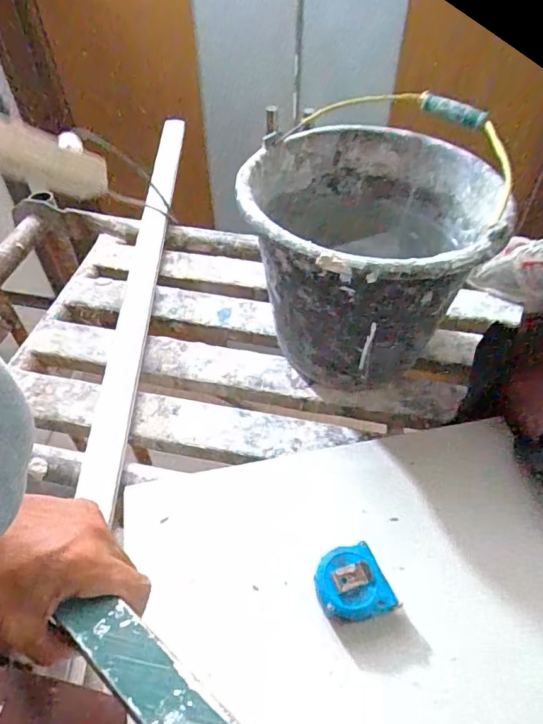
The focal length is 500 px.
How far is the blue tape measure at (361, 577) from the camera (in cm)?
44.7
